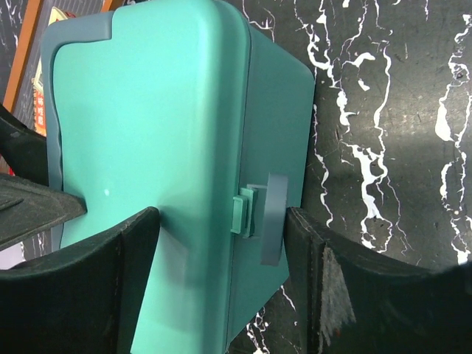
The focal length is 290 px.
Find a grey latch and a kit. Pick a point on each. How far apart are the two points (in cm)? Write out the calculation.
Grey latch: pixel (272, 222), depth ≈ 13.2 cm
Kit: pixel (148, 110), depth ≈ 15.0 cm
Gap in the image plane ≈ 8.3 cm
Depth gap = 15.0 − 13.2 = 1.8 cm
Straight-line distance = √(gap in the image plane² + depth gap²) = √(8.3² + 1.8²) = 8.5 cm
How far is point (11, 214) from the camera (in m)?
0.18
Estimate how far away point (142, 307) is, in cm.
16.9
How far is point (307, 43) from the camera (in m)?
0.25
